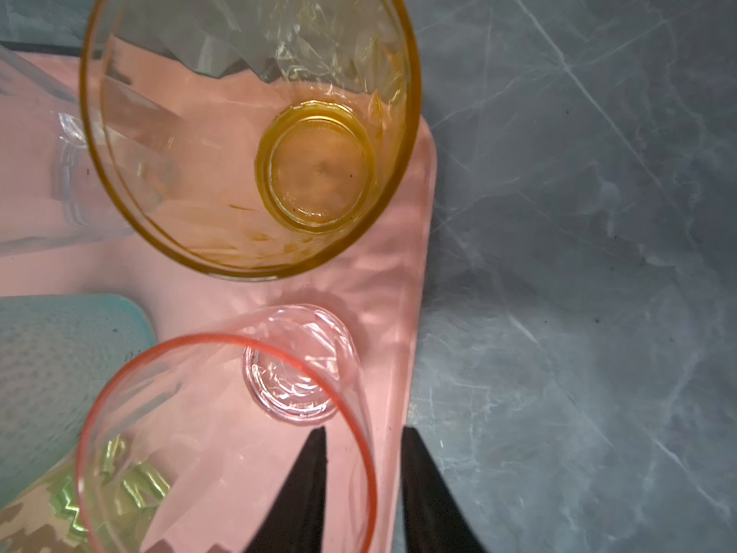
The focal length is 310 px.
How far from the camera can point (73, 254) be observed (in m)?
0.17

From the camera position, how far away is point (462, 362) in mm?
175

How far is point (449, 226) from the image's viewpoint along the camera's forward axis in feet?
0.55

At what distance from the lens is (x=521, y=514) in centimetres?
18.4

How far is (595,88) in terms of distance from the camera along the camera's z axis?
0.512 feet

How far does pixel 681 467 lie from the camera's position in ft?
0.58

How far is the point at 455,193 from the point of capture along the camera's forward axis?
0.16 metres

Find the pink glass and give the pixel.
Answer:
(210, 431)

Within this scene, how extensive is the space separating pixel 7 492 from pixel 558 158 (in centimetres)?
25.9

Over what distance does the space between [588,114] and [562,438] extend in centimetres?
16.3

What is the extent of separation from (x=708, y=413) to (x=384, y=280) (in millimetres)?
187

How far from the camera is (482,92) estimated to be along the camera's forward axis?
15.8 centimetres

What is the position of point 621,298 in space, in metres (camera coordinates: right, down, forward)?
(0.133, 0.011, 0.168)

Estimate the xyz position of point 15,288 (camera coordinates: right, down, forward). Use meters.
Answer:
(-0.206, 0.006, 0.176)

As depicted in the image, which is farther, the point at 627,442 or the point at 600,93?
the point at 627,442

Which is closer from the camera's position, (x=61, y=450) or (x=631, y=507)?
(x=61, y=450)

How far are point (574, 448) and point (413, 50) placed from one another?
8.02 inches
